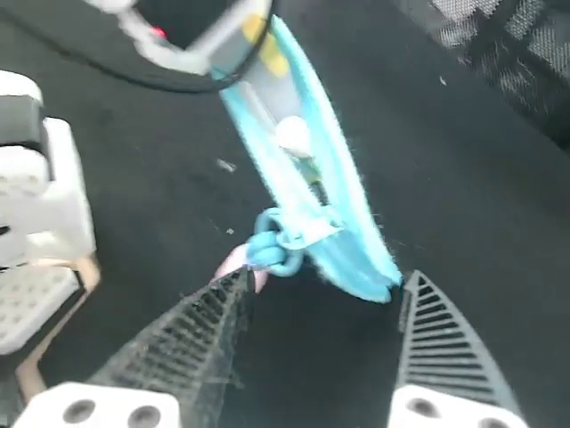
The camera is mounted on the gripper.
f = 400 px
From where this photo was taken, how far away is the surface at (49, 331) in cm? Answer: ~25.3 centimetres
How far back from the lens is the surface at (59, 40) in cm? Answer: ~39.5 centimetres
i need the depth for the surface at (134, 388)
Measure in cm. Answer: ~8.1 centimetres
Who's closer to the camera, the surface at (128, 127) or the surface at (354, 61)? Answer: the surface at (128, 127)
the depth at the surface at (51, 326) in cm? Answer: ~25.5 centimetres
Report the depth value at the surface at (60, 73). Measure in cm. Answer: ~37.0 centimetres
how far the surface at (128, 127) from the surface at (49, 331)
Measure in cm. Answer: ~17.5 centimetres
